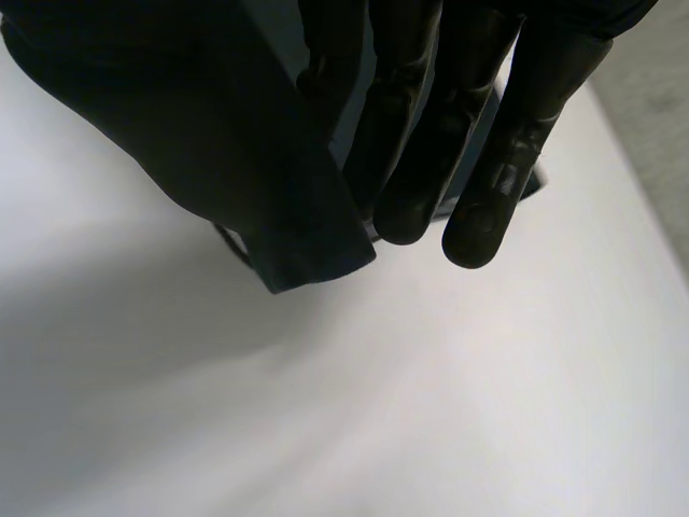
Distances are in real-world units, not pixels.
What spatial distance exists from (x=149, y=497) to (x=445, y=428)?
0.17 m

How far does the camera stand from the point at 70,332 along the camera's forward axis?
6.87 inches

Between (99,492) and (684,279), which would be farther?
(684,279)

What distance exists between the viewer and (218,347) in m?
0.20

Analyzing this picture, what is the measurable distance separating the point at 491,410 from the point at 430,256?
4.39 inches

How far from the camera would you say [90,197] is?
7.57 inches

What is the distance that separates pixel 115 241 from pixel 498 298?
10.12 inches

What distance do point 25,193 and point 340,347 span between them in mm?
166

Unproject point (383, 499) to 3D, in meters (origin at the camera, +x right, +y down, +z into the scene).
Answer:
(0.023, 0.131, 0.225)

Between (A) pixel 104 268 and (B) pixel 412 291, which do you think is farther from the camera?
(B) pixel 412 291

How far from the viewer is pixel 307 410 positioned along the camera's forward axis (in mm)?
216

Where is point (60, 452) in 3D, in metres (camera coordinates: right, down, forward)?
(-0.108, 0.077, 0.163)

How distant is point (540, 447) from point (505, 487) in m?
0.05

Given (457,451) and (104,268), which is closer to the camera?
(104,268)

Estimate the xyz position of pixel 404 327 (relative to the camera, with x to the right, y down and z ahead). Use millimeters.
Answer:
(39, 45, 264)

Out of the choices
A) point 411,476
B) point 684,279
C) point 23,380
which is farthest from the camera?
point 684,279

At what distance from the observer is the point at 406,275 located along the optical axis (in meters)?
0.27

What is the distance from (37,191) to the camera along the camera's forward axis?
18.2cm

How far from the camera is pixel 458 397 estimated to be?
0.27 metres

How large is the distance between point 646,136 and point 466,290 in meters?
0.47

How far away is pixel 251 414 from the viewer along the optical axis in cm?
20.1

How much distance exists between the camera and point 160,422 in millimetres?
181

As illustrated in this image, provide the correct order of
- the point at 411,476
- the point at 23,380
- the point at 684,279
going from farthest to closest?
1. the point at 684,279
2. the point at 411,476
3. the point at 23,380
